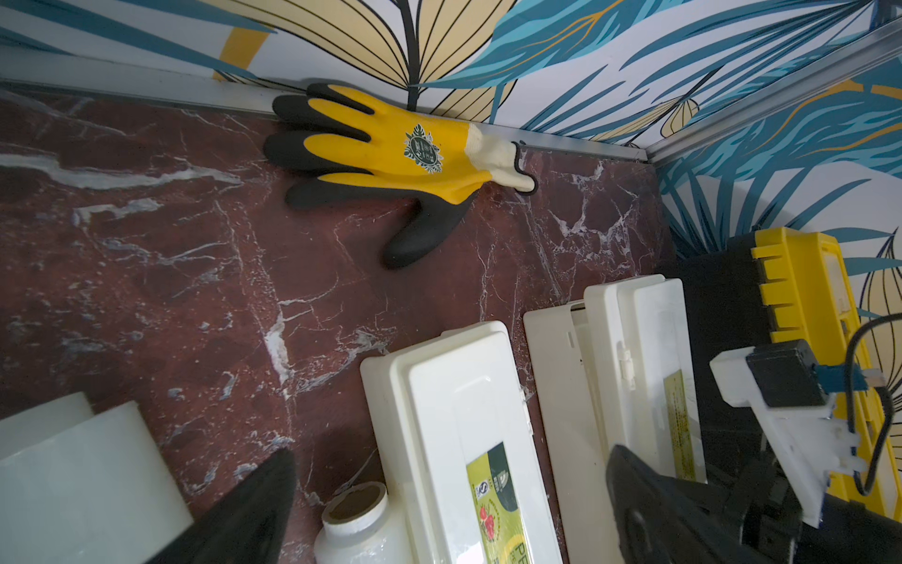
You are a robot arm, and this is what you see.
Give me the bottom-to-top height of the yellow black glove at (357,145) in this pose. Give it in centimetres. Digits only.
4.1
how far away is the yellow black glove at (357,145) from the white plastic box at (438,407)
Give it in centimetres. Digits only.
19.1
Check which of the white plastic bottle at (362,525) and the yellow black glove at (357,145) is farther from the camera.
yellow black glove
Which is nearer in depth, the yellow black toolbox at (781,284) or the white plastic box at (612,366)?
white plastic box
